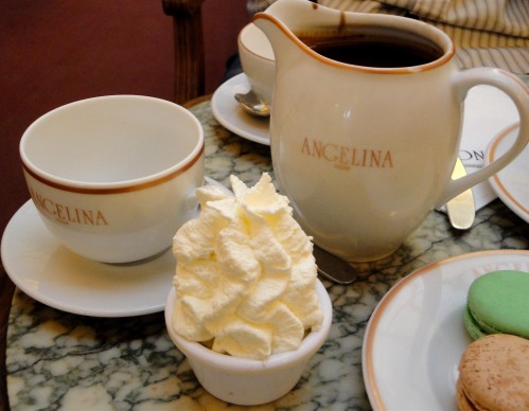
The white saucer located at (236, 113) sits 61.3 cm from the camera.
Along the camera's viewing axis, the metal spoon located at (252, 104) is 61.0 cm out.
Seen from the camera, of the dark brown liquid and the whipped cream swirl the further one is the dark brown liquid.
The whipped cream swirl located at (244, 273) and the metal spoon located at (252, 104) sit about 24.4 cm from each other.
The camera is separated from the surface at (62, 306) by 44.1 cm.
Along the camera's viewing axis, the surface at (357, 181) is 44.2 cm out.
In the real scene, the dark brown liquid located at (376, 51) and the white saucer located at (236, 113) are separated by 15.4 cm, point to point.
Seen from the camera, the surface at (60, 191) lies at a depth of 43.0 cm.
